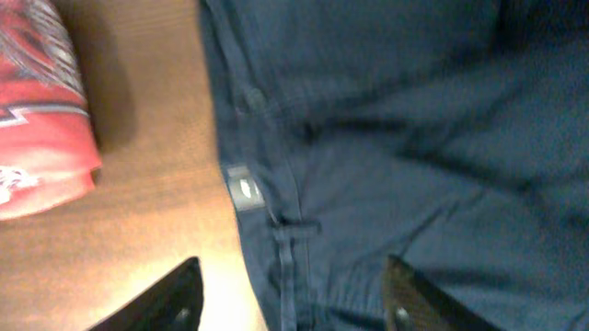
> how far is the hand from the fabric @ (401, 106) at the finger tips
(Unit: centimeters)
19.1cm.
